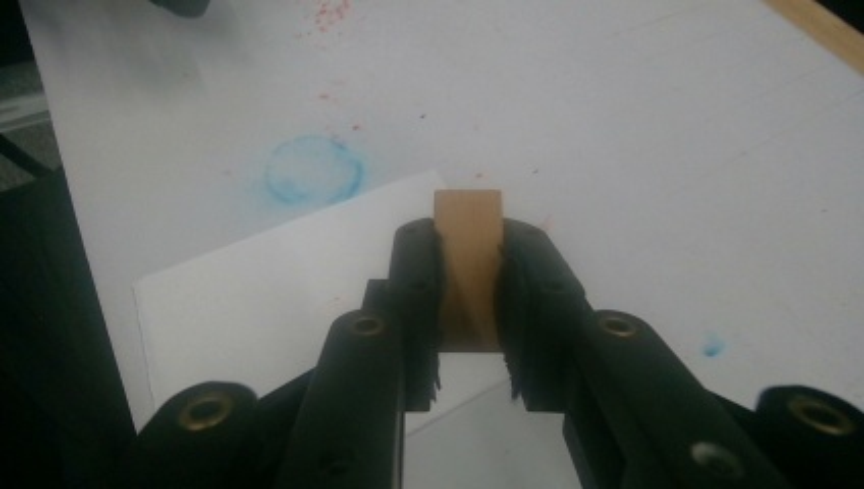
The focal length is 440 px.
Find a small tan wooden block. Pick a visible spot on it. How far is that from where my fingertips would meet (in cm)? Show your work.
Where the fingertips would meet: pixel (466, 270), depth ~ 11.2 cm
Small tan wooden block: pixel (467, 253), depth ~ 9.9 cm
Ahead = object depth - fingertip depth = 9.9 - 11.2 = -1.3 cm
Right of the fingertips ~ -0.1 cm
Down from the fingertips ~ -0.4 cm
Distance = sqrt(ahead**2 + right**2 + down**2) = sqrt((-1.3)**2 + (-0.1)**2 + (-0.4)**2) = 1.4 cm
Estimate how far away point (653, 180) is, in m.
0.249
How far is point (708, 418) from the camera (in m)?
0.054
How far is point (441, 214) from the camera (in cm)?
10.2
